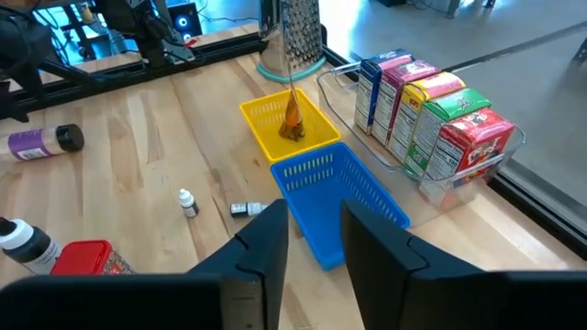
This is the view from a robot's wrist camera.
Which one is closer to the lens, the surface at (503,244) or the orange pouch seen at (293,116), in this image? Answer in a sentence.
The surface at (503,244) is closest.
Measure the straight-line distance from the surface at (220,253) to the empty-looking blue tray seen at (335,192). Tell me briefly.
14.6 inches or so.
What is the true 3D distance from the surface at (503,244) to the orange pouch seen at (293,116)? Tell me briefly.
Somewhere around 13.1 inches.
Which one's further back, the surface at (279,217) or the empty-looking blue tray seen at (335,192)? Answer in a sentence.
The more distant is the empty-looking blue tray seen at (335,192).
